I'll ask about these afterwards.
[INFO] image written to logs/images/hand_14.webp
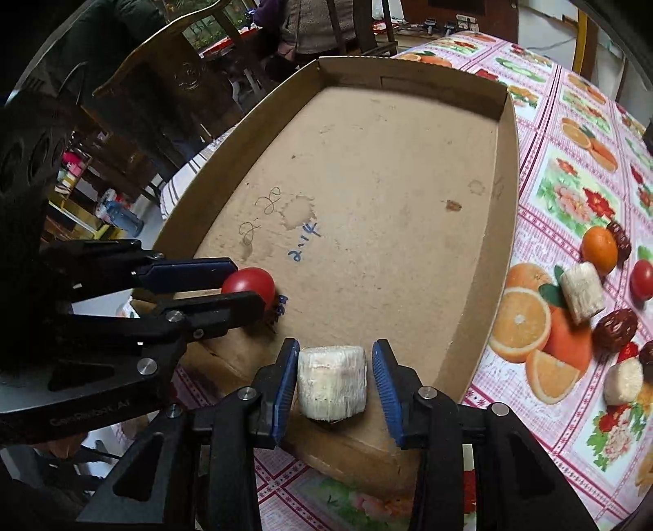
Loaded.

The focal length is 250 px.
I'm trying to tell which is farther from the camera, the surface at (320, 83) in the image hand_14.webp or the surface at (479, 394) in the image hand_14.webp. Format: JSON {"answer": "surface at (320, 83) in the image hand_14.webp"}
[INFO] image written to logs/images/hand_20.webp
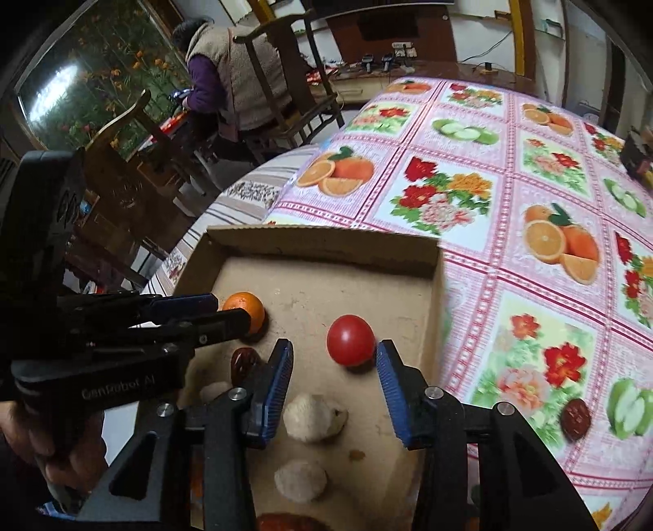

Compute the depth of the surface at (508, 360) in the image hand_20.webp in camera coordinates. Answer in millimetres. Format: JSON {"answer_mm": 133}
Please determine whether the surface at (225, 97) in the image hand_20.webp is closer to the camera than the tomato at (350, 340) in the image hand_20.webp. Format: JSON {"answer": false}
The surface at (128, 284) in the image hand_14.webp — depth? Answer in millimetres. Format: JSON {"answer_mm": 105}
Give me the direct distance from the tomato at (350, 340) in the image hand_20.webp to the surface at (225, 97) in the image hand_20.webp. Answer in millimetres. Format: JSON {"answer_mm": 1212}
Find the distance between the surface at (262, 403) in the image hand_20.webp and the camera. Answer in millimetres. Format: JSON {"answer_mm": 75}
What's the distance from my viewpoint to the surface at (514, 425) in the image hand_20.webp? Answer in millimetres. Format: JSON {"answer_mm": 57}
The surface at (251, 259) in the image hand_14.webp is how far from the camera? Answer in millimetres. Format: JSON {"answer_mm": 166}
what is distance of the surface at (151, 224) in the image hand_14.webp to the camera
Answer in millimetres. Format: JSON {"answer_mm": 1604}
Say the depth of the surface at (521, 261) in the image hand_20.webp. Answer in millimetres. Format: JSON {"answer_mm": 158}
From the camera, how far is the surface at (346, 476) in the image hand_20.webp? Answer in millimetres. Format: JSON {"answer_mm": 128}
